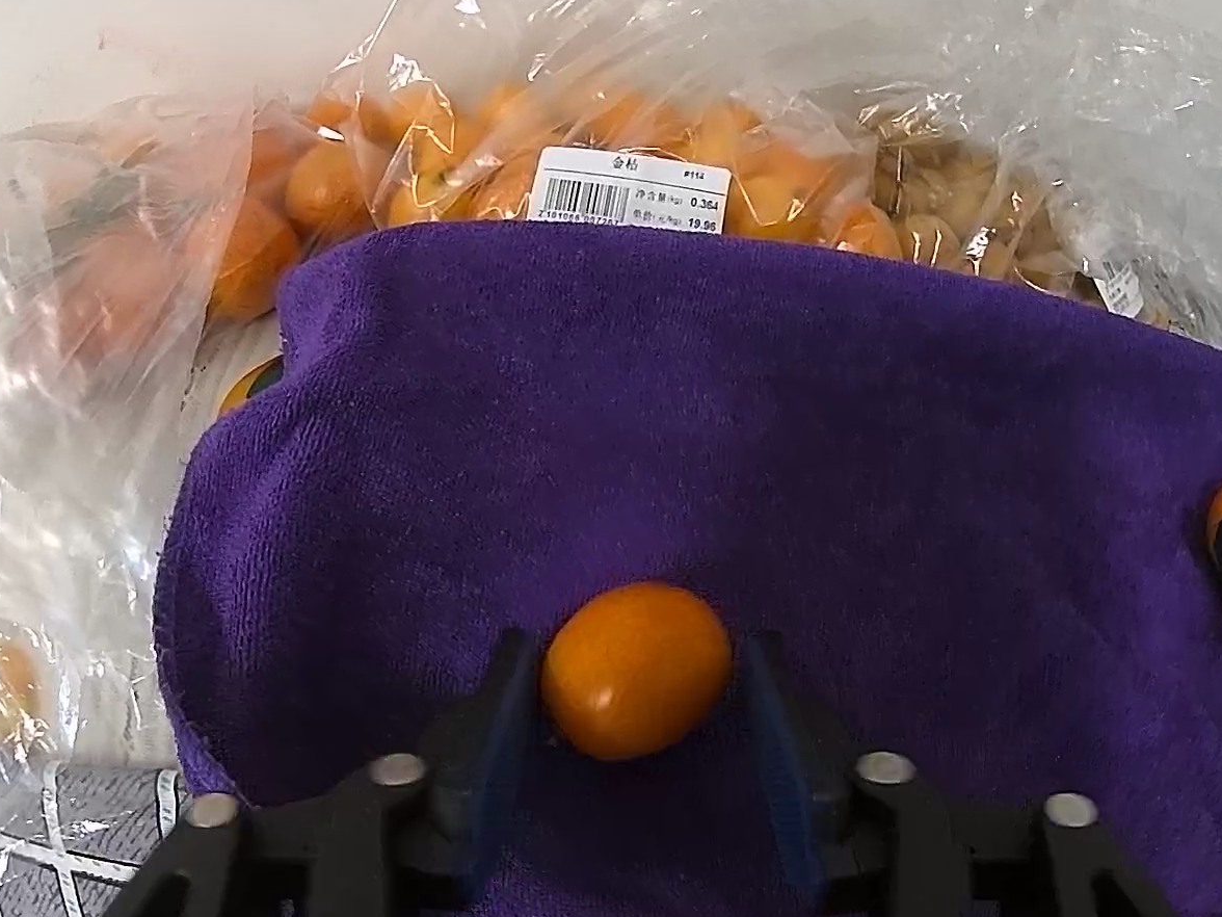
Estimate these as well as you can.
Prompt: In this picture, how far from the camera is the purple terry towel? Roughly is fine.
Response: 16 centimeters

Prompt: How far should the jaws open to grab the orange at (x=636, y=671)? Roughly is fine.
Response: 3 centimeters

